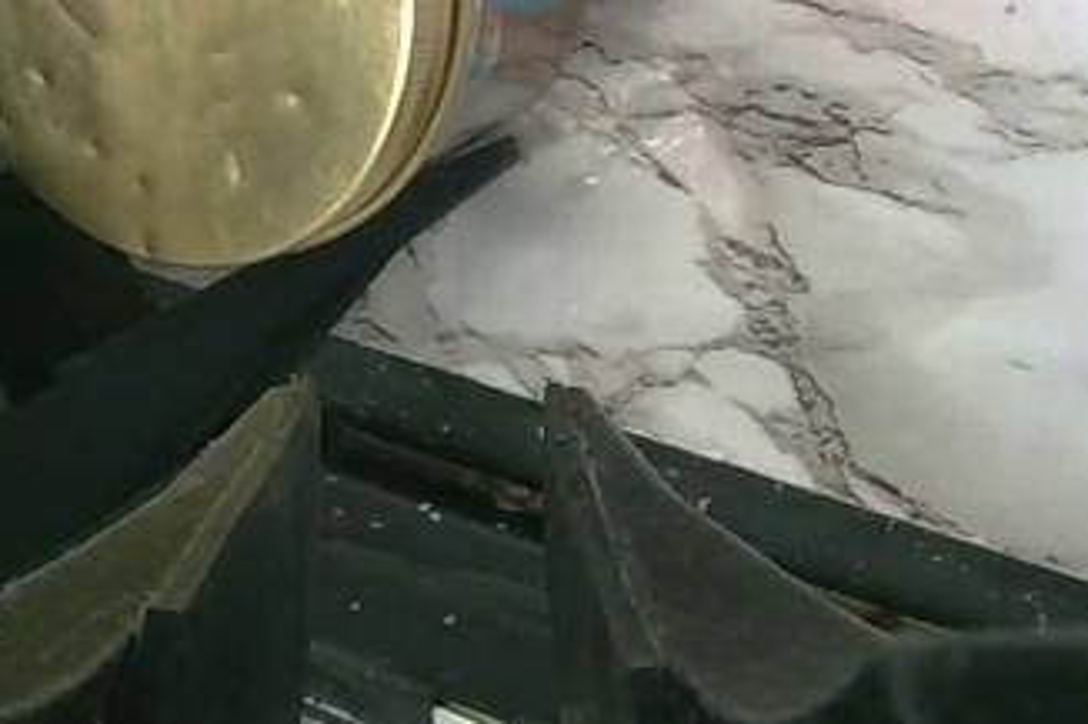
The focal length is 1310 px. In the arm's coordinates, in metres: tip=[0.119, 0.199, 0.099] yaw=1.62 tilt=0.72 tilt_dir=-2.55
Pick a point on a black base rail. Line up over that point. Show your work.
Black base rail: at (805, 508)
Spot straight below the gripper: (661, 236)
Offset right in the picture ≈ 0.026 m
Offset up in the picture ≈ -0.048 m
Picture right, in the arm's axes = (cos(yaw), sin(yaw)) = (cos(1.62), sin(1.62)) = (-0.049, 0.999)
Picture up, in the arm's axes = (-sin(yaw), cos(yaw)) = (-0.999, -0.049)
Move = offset right · picture right + offset up · picture up = 0.026 · (-0.049, 0.999) + (-0.048) · (-0.999, -0.049) = (0.047, 0.028) m
New position = tip + move = (0.119, 0.199) + (0.047, 0.028) = (0.166, 0.227) m
Length of the move = √(0.047² + 0.028²) = 0.055 m
Lined up before moving (within 0.02 m)? 0.055 ≥ 0.02, so no
